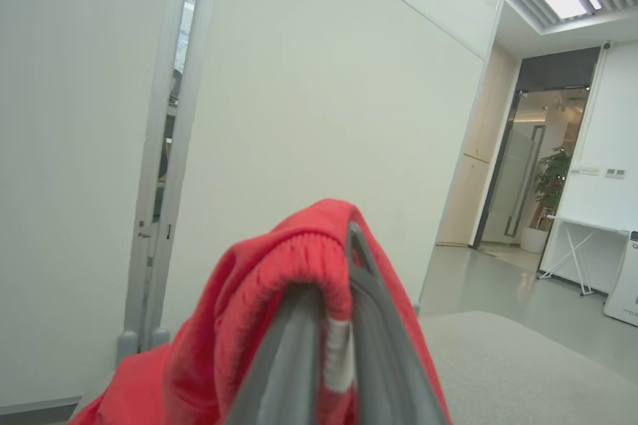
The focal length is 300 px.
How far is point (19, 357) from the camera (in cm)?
59.1
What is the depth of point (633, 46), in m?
2.288
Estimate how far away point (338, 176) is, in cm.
89.1
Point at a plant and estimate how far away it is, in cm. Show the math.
Location: (550, 179)
Edge pixels: (536, 228), (558, 148)
Size in the image = √((558 − 536)² + (228 − 148)²) = 83 px
True size ≈ 96.3 cm
Depth = focal length × true size ÷ size in the image = 300 × 96.3 ÷ 83 = 348.1 cm
